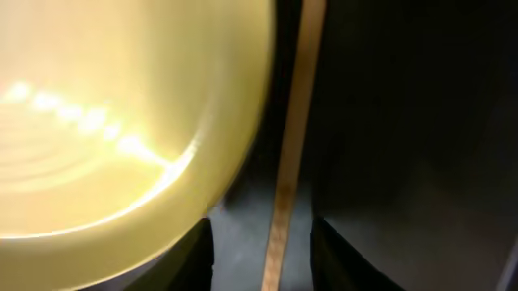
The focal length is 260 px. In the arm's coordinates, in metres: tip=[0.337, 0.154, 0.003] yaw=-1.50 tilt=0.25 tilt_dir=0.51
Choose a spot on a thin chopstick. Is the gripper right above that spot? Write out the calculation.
Thin chopstick: at (295, 121)
Going straight down, the gripper lands at: (258, 228)
Error right in the image ≈ 0.013 m
Error up in the image ≈ 0.042 m
Image right, in the arm's axes = (cos(yaw), sin(yaw)) = (cos(-1.50), sin(-1.50)) = (0.071, -0.997)
Image up, in the arm's axes = (-sin(yaw), cos(yaw)) = (0.997, 0.071)
Move = error right × image right + error up × image up = 0.013 × (0.071, -0.997) + 0.042 × (0.997, 0.071) = (0.043, -0.010) m
New position = tip + move = (0.337, 0.154) + (0.043, -0.010) = (0.380, 0.144) m
Distance to move = √(0.043² + (-0.010)²) = 0.044 m
Lined up (within 0.02 m)? 0.044 ≥ 0.02, so no
